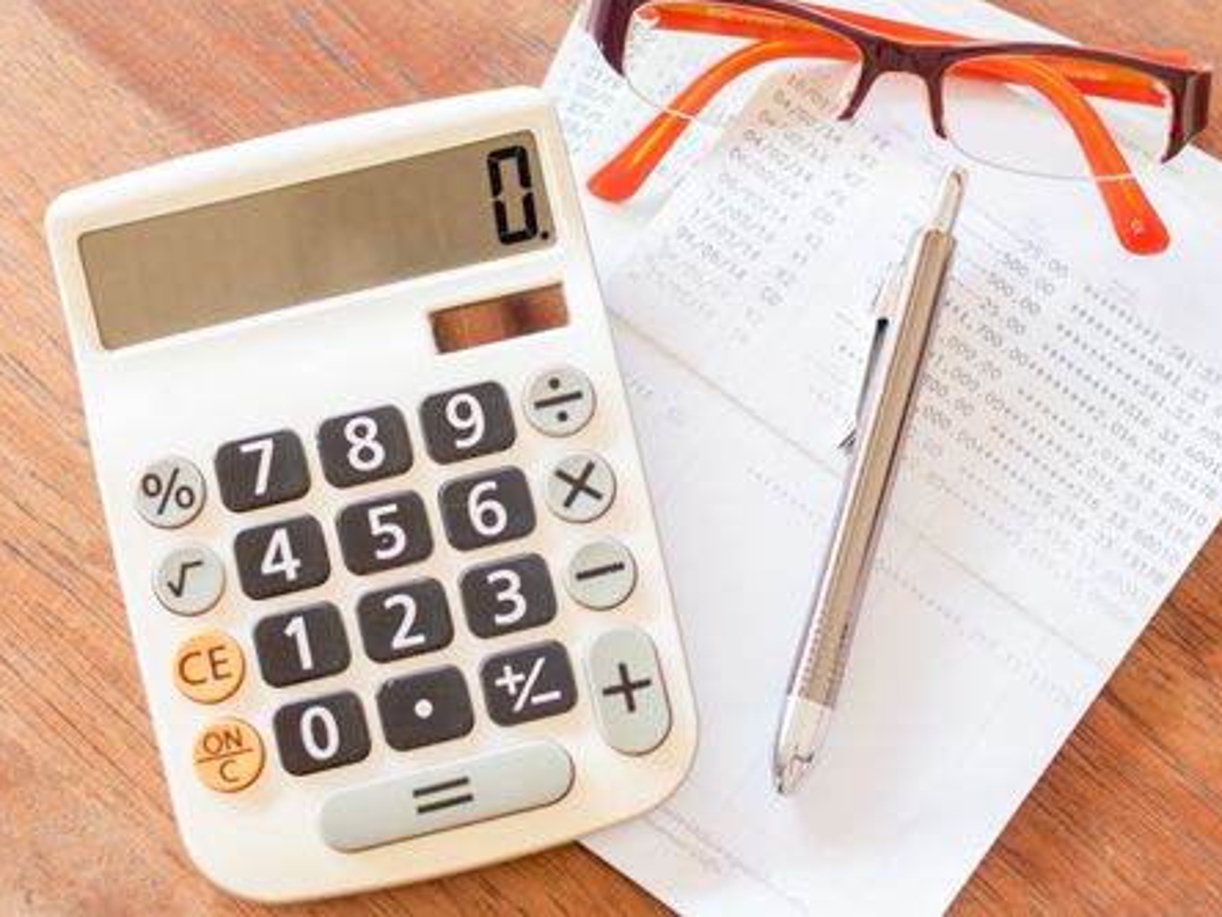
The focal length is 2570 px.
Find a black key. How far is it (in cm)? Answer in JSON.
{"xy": [425, 709], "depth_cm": 52.4}
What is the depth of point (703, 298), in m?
0.56
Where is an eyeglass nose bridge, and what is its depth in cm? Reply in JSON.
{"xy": [895, 64], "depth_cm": 56.6}
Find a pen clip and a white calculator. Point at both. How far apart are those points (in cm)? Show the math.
Pen clip: at (879, 337), depth ≈ 55.5 cm
White calculator: at (372, 497), depth ≈ 53.1 cm
Offset across the image ≈ 11.2 cm
Depth offset = 55.5 - 53.1 = 2.4 cm
Total distance = sqrt(offset across the image^2 + depth offset^2) = sqrt(11.2^2 + 2.4^2) = 11.5 cm
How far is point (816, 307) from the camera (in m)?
0.57
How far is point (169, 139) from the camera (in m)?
0.57
